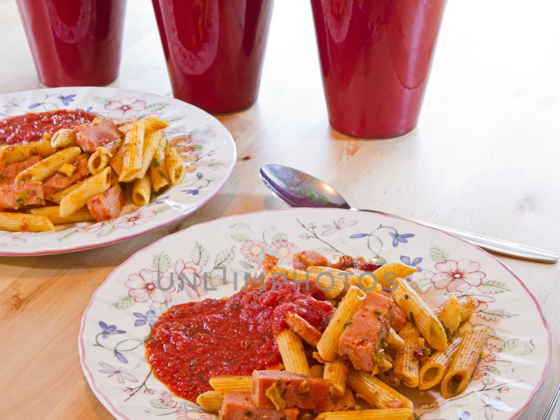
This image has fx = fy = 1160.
Query: Looking at this photo, what's the depth of the piece of ham at pixel [256, 417], in cm? Digits only.
Result: 57.3
Query: Along the viewing direction, how far away is the spot at [34, 264], in cm? Digits only.
Result: 73.7
Query: What's the camera's distance to the metal spoon, in cm? Digits only.
Result: 78.2
Query: How far does the metal fork lie from the point of view of this shot, in cm? Digits only.
Result: 59.6
